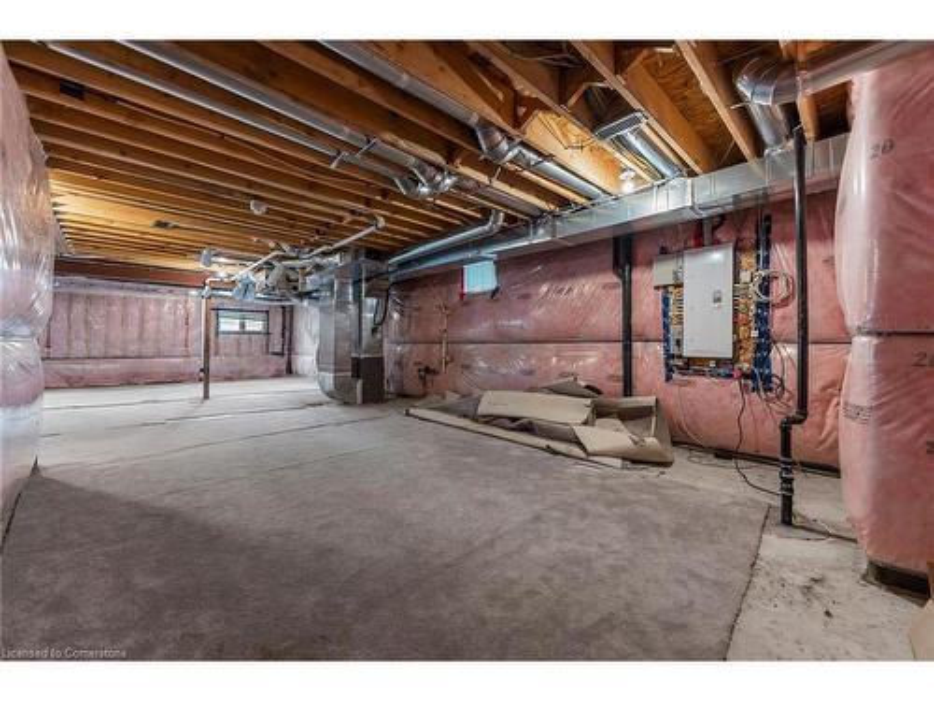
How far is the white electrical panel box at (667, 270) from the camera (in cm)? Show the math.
Opposite edges: (668, 253), (667, 286)
Physical size ≈ 29.0 cm
Size in pixels = √((668 - 667)² + (286 - 253)²) = 33 px
Focal length ≈ 400 px
Distance = focal length · physical size / size in pixels = 400 · 29.0 / 33 = 351.5 cm
